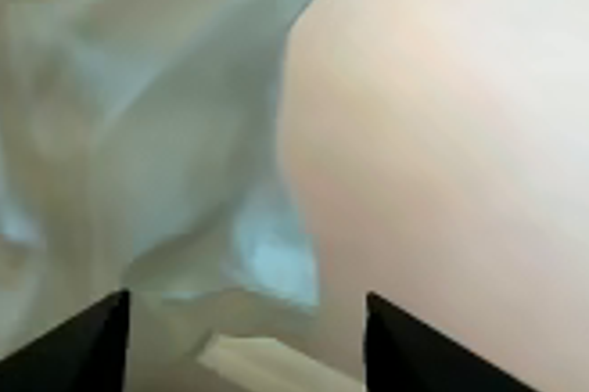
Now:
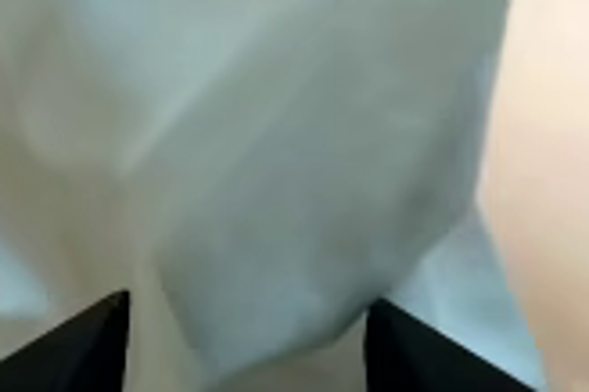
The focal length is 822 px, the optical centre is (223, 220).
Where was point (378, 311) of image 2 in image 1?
on the gripper
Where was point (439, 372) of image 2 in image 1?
on the gripper
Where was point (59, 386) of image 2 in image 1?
on the gripper
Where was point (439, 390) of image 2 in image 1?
on the gripper
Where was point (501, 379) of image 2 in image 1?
on the gripper
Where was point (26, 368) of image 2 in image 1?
on the gripper
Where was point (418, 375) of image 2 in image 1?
on the gripper
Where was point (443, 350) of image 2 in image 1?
on the gripper
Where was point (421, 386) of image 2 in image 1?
on the gripper
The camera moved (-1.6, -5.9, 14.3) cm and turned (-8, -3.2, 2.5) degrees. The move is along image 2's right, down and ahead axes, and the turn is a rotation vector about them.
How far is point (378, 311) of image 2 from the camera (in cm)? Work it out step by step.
Same point in image 1: it moves with the camera, so can't triangulate
Depth ≈ 15.5 cm
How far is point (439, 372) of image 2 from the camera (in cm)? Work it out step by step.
Same point in image 1: it moves with the camera, so can't triangulate
Depth ≈ 12.7 cm
